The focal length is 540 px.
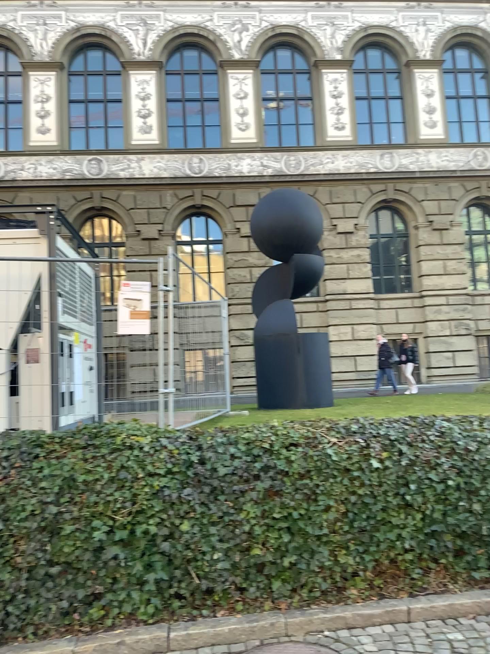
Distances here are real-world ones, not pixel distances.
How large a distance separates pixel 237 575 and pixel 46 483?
1475 mm

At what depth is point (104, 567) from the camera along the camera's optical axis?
3693 mm

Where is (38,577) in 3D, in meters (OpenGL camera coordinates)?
(-1.38, -1.72, -3.64)

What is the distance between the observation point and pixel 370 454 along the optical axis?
156 inches

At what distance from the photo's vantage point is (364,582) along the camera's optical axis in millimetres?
3852

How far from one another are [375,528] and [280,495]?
72 cm

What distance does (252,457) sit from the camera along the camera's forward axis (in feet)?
12.9

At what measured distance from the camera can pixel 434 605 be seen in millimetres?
3633

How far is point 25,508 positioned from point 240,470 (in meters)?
1.48

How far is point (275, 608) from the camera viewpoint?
12.1 feet

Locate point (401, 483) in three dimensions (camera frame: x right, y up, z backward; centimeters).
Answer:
(114, -118, -394)

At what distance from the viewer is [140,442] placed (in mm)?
3979

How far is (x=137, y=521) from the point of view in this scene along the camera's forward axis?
374 centimetres

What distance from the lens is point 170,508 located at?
3773 millimetres

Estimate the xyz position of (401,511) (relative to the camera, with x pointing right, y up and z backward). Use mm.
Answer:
(1127, -1372, -3900)
